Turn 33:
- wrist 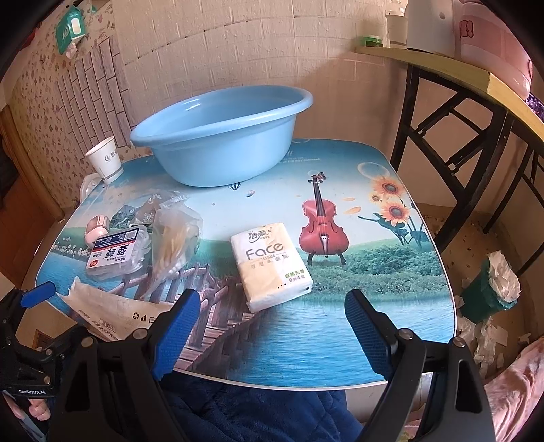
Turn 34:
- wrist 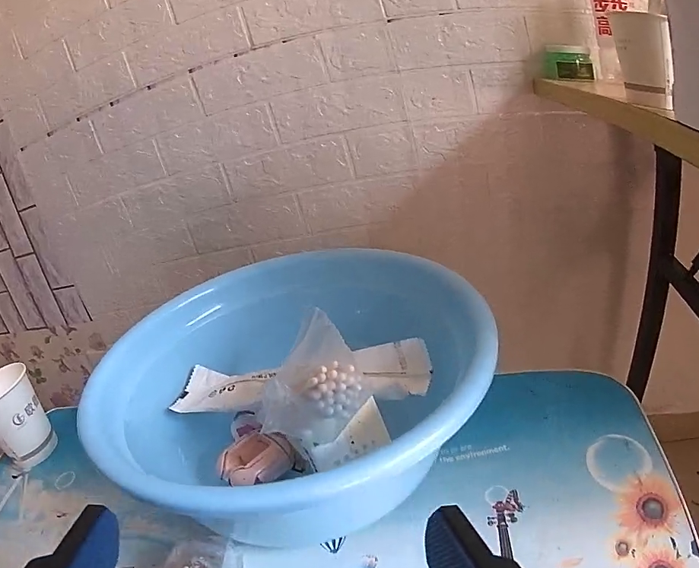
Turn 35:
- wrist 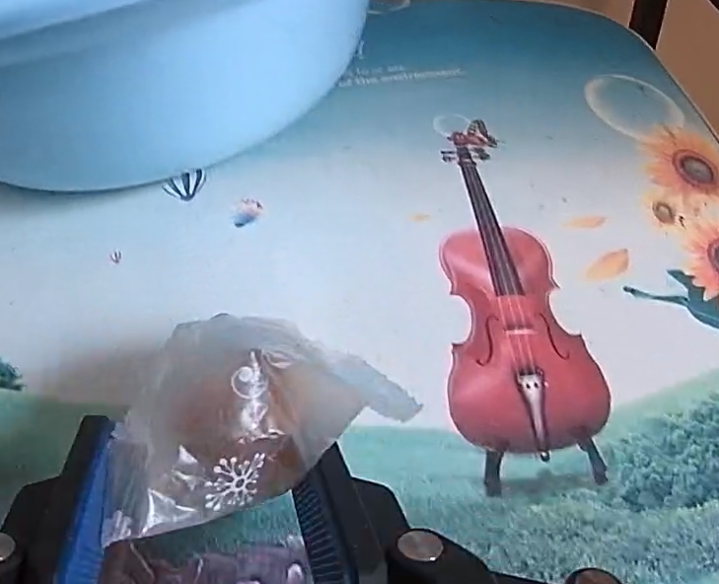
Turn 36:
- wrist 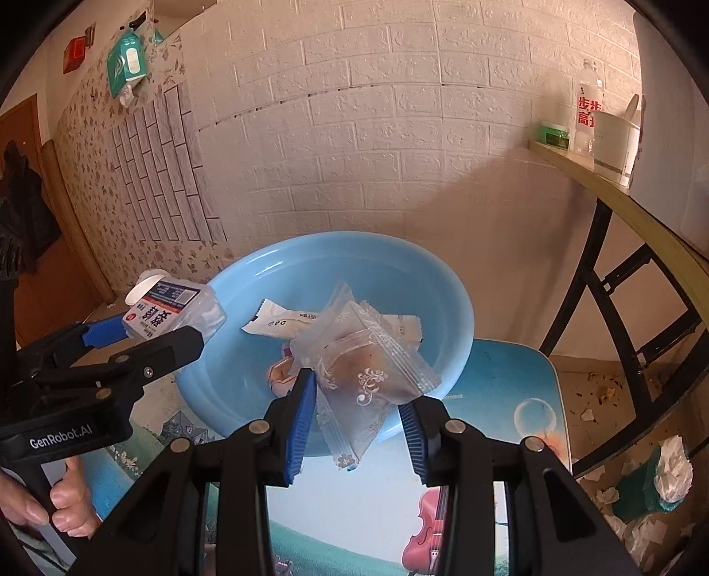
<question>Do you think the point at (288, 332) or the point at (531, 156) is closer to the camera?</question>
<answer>the point at (288, 332)</answer>
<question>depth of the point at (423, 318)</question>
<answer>about 24.7 centimetres</answer>
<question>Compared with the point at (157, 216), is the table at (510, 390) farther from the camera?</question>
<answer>no</answer>
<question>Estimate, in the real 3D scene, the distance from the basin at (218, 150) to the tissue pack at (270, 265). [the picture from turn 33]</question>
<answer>about 13.0 centimetres</answer>
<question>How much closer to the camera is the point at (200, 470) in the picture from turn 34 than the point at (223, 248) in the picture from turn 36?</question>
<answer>58.8 centimetres</answer>
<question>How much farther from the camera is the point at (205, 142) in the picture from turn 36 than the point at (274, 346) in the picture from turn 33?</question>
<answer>48.8 centimetres</answer>
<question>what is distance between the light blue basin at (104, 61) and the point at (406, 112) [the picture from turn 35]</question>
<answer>about 12.7 centimetres</answer>
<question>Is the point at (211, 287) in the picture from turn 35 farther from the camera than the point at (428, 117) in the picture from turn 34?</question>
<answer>no</answer>
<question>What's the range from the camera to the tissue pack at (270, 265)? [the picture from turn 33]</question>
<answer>about 14.8 centimetres</answer>
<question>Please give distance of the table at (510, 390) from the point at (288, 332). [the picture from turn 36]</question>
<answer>about 23.4 centimetres</answer>
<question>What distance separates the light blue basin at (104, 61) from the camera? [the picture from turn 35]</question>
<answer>about 13.6 centimetres</answer>
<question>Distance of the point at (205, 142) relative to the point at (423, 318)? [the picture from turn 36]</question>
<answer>about 80.8 centimetres</answer>
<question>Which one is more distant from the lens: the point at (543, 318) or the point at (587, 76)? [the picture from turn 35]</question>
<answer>the point at (587, 76)</answer>
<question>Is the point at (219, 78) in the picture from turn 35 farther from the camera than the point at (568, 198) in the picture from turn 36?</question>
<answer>no</answer>
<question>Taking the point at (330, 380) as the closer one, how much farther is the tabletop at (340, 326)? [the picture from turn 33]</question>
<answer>about 2.6 centimetres</answer>
